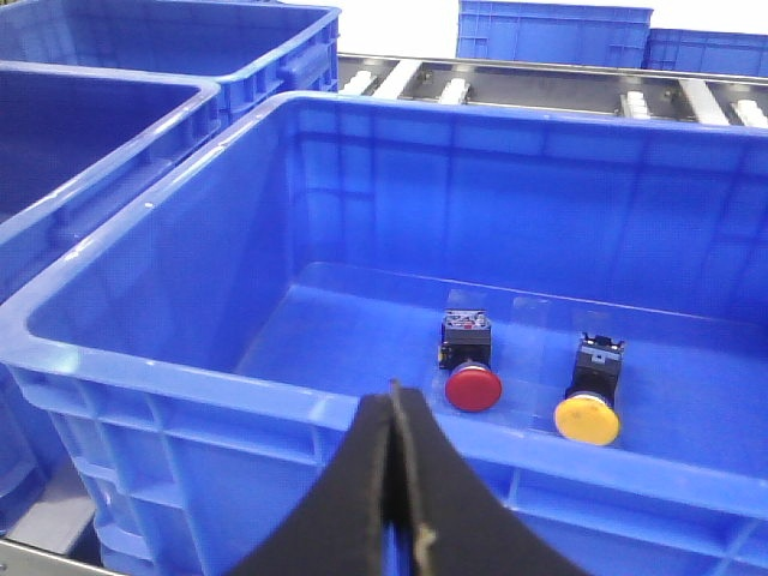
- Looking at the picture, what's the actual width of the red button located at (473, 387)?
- about 33 mm
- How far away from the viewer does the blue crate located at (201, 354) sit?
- about 369 mm
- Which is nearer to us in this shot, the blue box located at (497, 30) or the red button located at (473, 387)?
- the red button
